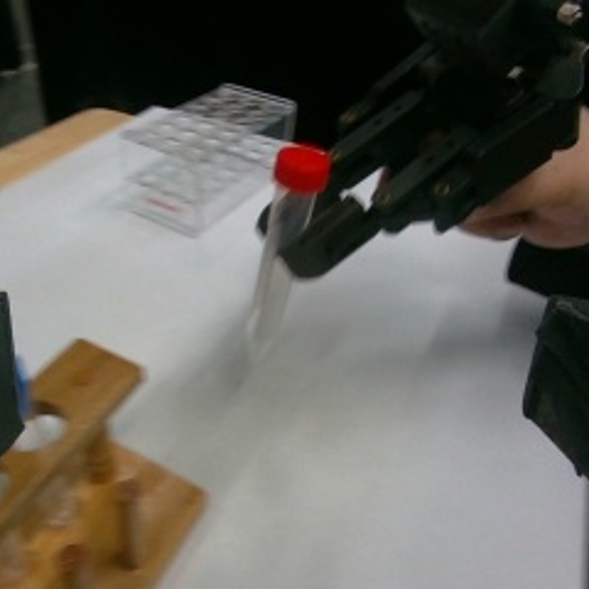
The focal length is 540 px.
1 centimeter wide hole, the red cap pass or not No.
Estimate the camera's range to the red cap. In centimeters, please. 20.1 centimeters.
